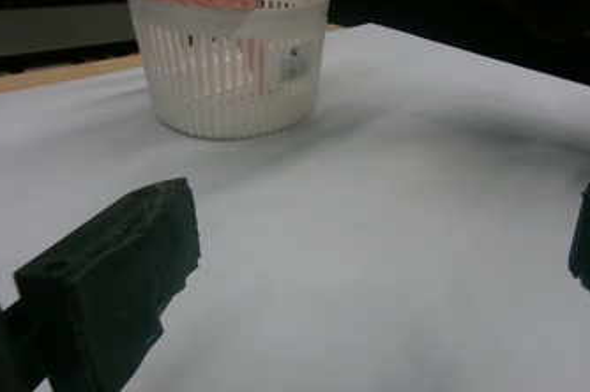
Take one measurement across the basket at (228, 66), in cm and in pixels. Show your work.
True size ≈ 13.6 cm
Opposite edges: (144, 62), (320, 57)
Size in pixels = √((320 - 144)² + (62 - 57)²) = 176 px
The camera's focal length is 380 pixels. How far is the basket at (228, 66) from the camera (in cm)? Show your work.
Depth = focal length × true size / size in pixels = 380 × 13.6 / 176 = 29.4 cm
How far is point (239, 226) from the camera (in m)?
0.23
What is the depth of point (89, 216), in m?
0.22
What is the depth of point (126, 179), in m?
0.26
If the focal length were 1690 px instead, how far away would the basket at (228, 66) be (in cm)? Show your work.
Depth = focal length × true size / size in pixels = 1690 × 13.6 / 176 = 130.6 cm
